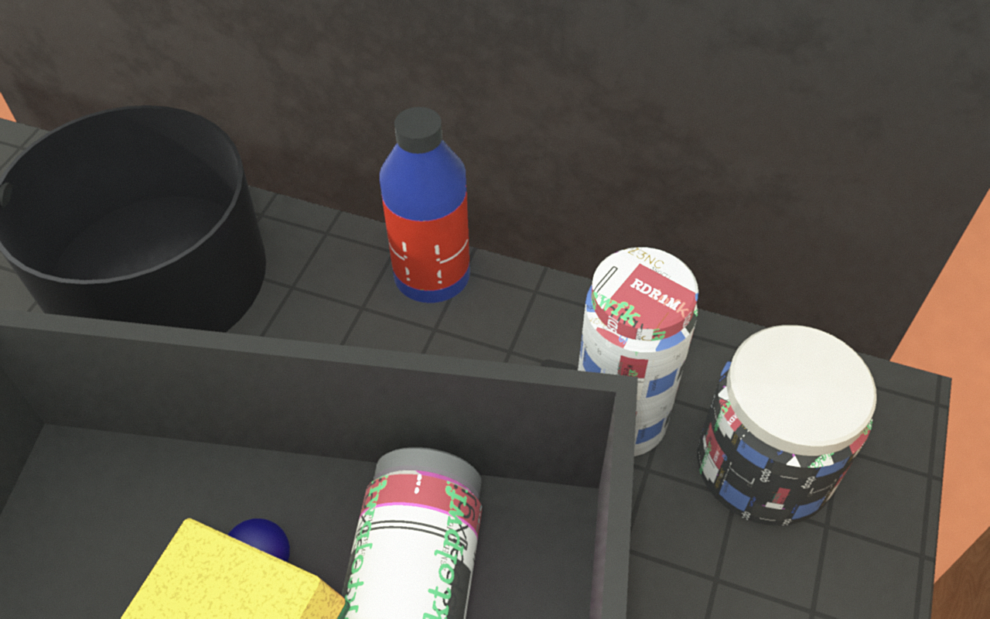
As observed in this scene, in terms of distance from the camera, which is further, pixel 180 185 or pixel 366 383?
pixel 180 185

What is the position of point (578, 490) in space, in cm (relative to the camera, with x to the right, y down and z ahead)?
(5.4, 11.7, 61.3)

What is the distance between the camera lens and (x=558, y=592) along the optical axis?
57.2cm

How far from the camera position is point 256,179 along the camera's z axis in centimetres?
109.0

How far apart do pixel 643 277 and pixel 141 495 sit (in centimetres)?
35.0

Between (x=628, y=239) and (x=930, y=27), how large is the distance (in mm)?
352

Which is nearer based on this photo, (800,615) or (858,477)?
(800,615)

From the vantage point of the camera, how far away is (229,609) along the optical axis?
18.90 inches

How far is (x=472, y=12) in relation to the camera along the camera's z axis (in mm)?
801

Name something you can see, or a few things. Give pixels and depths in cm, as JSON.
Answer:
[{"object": "bottle", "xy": [425, 210], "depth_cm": 62.9}]

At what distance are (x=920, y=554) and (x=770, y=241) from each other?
364mm

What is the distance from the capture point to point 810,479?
1.785 feet

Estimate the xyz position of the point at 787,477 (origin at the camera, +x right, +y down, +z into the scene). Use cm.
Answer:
(16.8, 9.6, 54.4)

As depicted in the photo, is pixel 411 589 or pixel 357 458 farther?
pixel 357 458

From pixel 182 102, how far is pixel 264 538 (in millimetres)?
630

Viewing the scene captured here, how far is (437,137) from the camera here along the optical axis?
1.987ft

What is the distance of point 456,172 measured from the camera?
2.074ft

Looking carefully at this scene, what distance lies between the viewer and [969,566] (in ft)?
2.715
